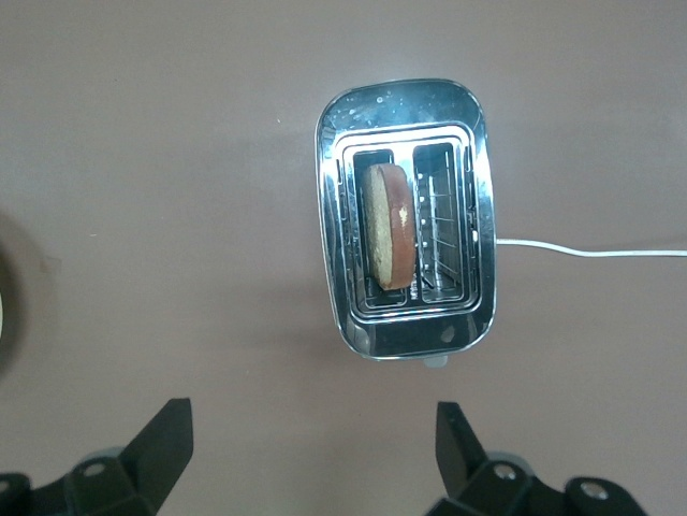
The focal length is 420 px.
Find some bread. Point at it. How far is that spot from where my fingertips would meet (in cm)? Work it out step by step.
Where the fingertips would meet: at (318, 411), depth: about 16.4 cm
Bread: at (389, 225), depth: about 31.9 cm
Forward = object depth - fingertip depth = 31.9 - 16.4 = 15.5 cm
Right of the fingertips: about 4.4 cm
Down from the fingertips: about -8.6 cm
Distance = sqrt(forward^2 + right^2 + down^2) = sqrt(15.5^2 + 4.4^2 + (-8.6)^2) = 18.3 cm
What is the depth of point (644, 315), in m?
0.565
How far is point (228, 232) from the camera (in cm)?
55.5
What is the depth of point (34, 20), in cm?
52.3
